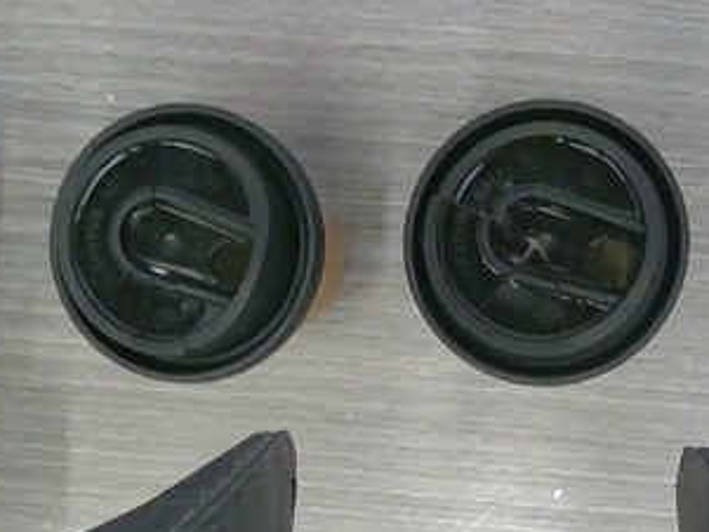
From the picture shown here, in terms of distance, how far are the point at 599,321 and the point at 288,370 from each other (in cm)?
16.5

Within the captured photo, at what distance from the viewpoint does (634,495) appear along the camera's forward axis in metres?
0.360

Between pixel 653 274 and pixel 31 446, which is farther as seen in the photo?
pixel 31 446

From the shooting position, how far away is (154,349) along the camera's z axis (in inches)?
11.64

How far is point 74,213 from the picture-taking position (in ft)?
0.995

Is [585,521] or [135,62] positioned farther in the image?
[135,62]

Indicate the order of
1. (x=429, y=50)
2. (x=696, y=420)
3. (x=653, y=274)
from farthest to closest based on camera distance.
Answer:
(x=429, y=50), (x=696, y=420), (x=653, y=274)

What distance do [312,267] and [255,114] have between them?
4.91 inches

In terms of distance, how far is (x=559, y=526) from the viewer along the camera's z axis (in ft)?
1.200

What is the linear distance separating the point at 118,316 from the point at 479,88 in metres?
0.174

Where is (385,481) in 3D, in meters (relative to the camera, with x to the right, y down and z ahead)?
(0.013, 0.090, 0.383)

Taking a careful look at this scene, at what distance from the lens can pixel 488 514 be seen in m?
0.373

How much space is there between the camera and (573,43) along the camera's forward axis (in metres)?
0.377

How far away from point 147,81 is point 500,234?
20.0 cm

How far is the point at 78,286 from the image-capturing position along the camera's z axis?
0.991 ft

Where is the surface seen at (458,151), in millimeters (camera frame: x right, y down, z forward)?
(33, -36, 293)

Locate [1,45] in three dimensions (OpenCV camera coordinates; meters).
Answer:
(-0.148, -0.092, 0.430)

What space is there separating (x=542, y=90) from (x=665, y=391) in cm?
13.3

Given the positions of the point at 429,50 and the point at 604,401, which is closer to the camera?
the point at 604,401

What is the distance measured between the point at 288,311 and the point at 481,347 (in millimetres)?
63

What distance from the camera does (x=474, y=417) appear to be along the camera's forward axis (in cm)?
37.6

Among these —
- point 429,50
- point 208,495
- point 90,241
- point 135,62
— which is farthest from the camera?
point 135,62

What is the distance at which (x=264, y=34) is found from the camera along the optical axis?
40.5 centimetres
